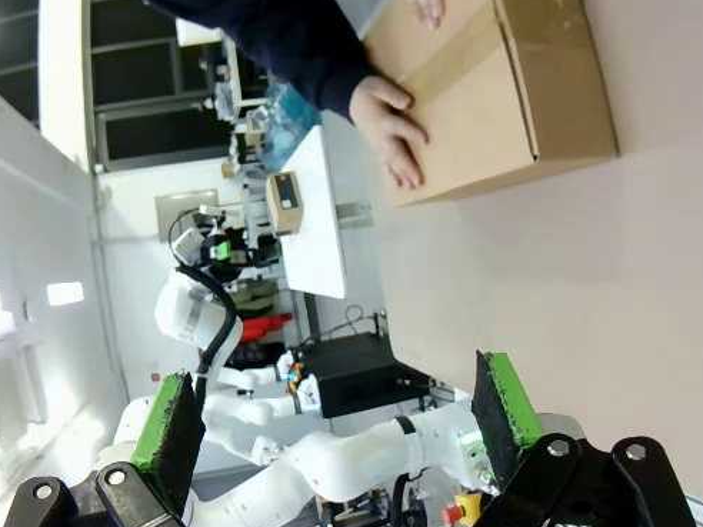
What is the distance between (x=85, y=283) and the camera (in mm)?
4391

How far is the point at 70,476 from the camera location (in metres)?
2.997

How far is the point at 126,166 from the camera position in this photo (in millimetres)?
5039

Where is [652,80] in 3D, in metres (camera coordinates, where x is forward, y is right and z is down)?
(0.369, 0.255, -0.151)

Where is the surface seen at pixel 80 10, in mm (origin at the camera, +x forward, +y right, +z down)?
(4308, -2688, -2556)

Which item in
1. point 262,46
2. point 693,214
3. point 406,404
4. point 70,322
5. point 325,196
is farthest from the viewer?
point 70,322

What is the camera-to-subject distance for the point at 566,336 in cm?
55.0

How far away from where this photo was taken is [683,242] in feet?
1.218

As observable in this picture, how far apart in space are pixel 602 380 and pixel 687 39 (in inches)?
13.44

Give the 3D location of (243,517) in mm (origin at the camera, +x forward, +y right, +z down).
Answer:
(877, -194, 475)

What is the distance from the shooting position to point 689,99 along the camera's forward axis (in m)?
0.336

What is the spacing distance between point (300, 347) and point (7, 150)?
2.497 meters

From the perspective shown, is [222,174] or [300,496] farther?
[222,174]

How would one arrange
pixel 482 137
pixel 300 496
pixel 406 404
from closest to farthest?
pixel 482 137
pixel 300 496
pixel 406 404

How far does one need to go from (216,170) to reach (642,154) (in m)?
5.281

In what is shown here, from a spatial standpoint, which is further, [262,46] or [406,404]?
[406,404]

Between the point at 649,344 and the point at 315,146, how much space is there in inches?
56.63

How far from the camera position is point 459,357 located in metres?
0.818

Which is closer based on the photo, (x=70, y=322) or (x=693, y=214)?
(x=693, y=214)

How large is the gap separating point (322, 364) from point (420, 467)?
75.48 inches

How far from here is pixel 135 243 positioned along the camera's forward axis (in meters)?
5.095

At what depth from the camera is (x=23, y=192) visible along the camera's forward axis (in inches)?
128.25

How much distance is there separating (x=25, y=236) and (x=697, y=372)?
3.840m
